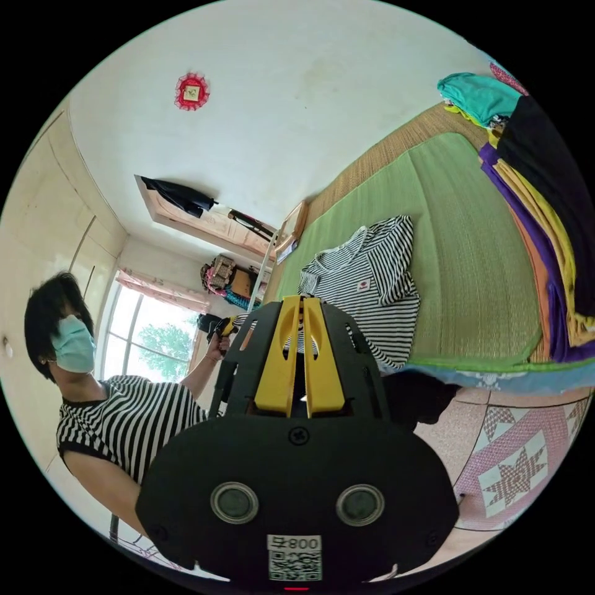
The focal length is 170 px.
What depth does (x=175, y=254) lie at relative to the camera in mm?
2798

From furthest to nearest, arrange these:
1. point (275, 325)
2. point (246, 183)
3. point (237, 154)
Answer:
point (246, 183) → point (237, 154) → point (275, 325)

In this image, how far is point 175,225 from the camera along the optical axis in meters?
2.060

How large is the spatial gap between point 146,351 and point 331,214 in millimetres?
4005

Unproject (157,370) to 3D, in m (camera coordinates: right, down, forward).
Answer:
(-2.890, 1.423, 2.659)

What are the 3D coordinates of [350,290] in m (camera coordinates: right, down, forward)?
(0.170, -0.032, 0.557)

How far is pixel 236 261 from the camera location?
104.78 inches

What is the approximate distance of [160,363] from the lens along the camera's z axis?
2.719m

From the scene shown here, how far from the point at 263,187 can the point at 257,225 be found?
571 mm

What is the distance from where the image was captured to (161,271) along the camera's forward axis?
8.697 ft

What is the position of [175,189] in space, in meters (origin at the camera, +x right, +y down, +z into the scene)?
(-1.208, -1.079, 1.223)

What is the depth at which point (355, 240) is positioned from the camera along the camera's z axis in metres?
0.611

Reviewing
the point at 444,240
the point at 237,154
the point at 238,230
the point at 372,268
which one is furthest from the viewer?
the point at 238,230

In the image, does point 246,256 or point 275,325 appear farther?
point 246,256

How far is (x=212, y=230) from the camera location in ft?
7.066

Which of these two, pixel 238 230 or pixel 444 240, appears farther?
pixel 238 230

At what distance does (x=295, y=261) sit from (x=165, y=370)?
3587mm

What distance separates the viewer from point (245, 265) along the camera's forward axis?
269.7 cm

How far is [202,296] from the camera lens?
298.3cm

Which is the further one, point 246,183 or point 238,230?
point 238,230

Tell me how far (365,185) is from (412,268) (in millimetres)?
520

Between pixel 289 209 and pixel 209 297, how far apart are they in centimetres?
244.0

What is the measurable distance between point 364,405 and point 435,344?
12.83 inches
